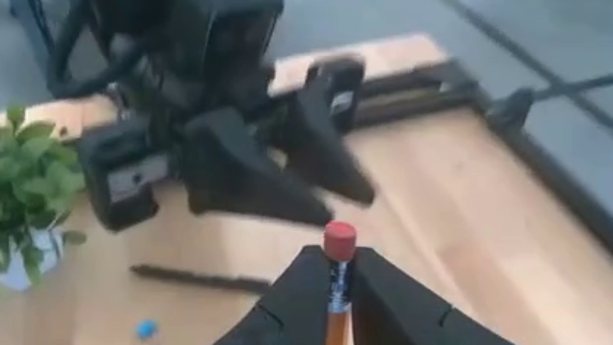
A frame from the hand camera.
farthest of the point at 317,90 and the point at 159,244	the point at 159,244
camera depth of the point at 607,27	99.6 inches
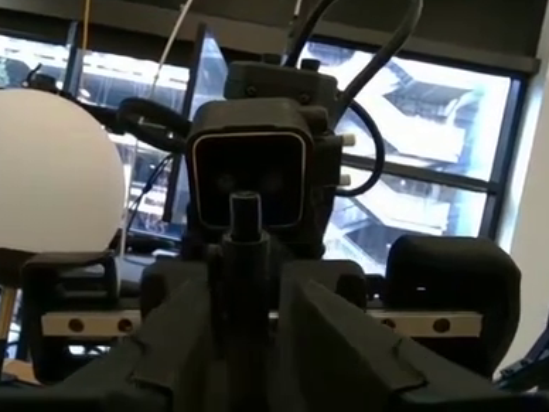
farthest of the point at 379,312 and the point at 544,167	the point at 544,167
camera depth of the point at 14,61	117.8 inches
